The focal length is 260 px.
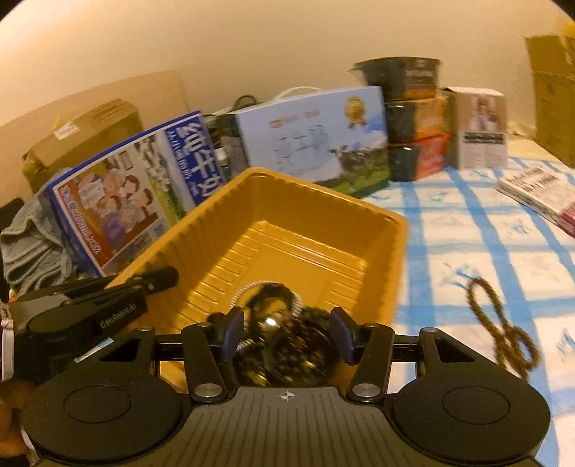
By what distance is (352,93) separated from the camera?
1.289ft

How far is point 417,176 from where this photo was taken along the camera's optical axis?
514 mm

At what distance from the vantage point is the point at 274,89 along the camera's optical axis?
3.732 ft

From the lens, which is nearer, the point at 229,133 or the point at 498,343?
the point at 498,343

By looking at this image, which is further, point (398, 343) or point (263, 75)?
point (263, 75)

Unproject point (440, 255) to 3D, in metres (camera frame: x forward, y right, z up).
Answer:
(0.309, 0.201, -0.009)

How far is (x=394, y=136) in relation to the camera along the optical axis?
1.561 ft

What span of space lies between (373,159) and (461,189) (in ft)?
0.62

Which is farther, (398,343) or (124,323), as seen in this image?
(124,323)

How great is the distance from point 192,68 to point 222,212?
134.0 cm

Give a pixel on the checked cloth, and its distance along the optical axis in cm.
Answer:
[485,252], 28.8 cm

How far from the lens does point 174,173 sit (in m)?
0.37

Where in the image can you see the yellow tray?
[388, 248]

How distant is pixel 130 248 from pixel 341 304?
272 mm

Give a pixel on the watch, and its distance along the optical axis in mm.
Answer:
(275, 323), 216 mm

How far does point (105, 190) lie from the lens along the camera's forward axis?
0.889 ft

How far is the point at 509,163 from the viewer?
0.49 m

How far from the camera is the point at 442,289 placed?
264 mm

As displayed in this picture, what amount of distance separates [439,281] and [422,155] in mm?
335

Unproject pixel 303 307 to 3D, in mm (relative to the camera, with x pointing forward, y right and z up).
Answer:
(266, 17, -60)
